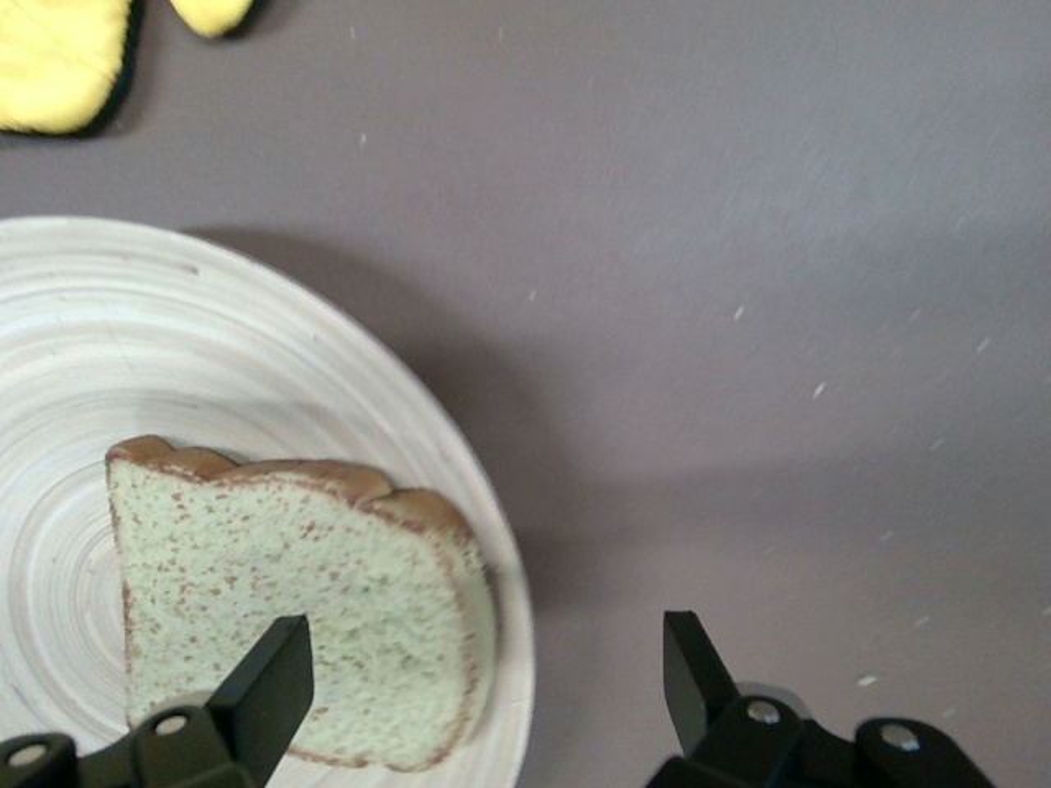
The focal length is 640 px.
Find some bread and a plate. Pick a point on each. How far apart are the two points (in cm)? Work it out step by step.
Bread: at (227, 545), depth ≈ 22.6 cm
Plate: at (140, 329), depth ≈ 22.1 cm
Gap across the image ≈ 8.2 cm
Depth gap = 22.6 − 22.1 = 0.5 cm
Distance = √(gap across the image² + depth gap²) = √(8.2² + 0.5²) = 8.2 cm
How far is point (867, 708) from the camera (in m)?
0.25
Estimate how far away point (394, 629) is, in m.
0.22
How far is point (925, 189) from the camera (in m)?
0.22
